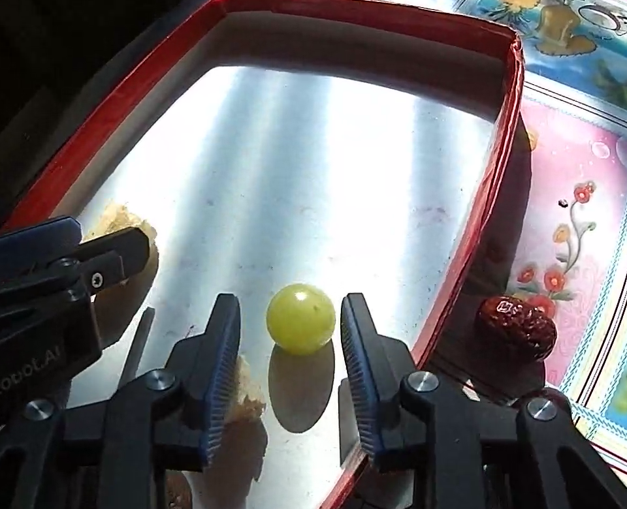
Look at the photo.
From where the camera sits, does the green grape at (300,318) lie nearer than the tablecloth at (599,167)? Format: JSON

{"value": true}

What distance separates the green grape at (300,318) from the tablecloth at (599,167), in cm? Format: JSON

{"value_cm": 14.9}

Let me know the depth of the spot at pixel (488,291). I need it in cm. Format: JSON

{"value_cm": 13.9}

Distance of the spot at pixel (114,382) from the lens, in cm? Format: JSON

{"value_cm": 14.9}

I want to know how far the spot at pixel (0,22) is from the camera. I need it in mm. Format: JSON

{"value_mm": 1005}

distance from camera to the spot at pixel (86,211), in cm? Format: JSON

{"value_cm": 19.9}

